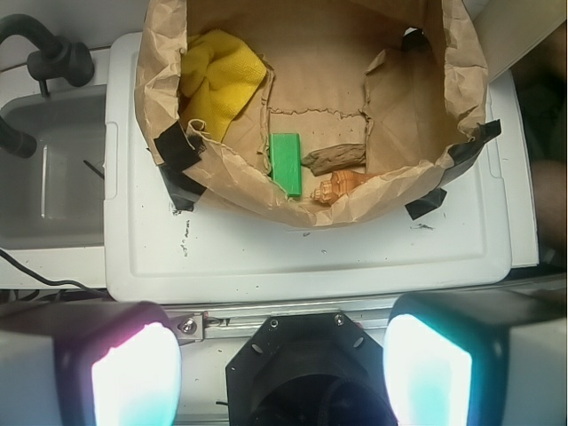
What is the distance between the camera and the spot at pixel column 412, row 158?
296 mm

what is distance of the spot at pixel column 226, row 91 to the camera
297 mm

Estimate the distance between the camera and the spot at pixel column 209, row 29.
282 mm

